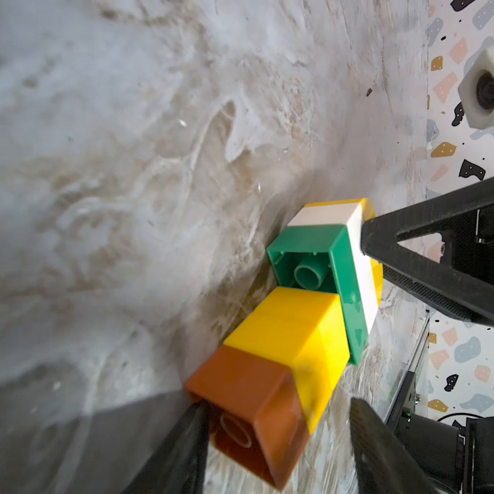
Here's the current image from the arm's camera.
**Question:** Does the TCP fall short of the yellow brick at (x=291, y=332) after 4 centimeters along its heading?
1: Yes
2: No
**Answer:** 2

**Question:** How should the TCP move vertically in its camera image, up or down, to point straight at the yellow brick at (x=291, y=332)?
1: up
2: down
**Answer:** 1

